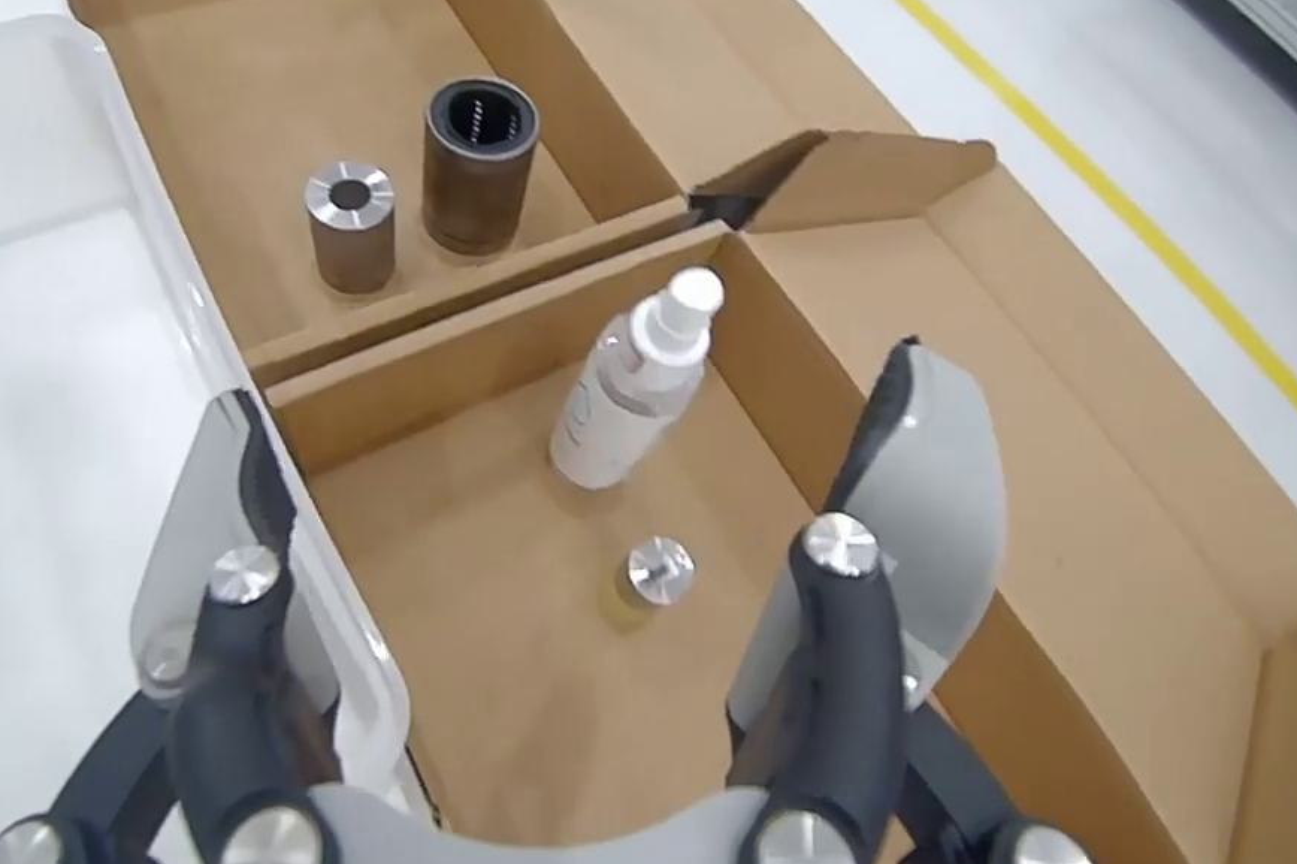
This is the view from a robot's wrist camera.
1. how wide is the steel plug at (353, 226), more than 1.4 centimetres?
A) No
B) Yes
B) Yes
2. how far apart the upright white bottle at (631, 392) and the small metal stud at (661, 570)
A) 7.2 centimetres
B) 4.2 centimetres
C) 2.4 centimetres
A) 7.2 centimetres
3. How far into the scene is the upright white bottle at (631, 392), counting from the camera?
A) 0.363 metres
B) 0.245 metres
B) 0.245 metres
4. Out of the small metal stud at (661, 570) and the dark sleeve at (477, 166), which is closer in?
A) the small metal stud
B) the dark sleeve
A) the small metal stud
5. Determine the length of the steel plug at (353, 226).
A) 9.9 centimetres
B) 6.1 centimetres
B) 6.1 centimetres
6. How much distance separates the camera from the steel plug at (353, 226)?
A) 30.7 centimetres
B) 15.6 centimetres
A) 30.7 centimetres
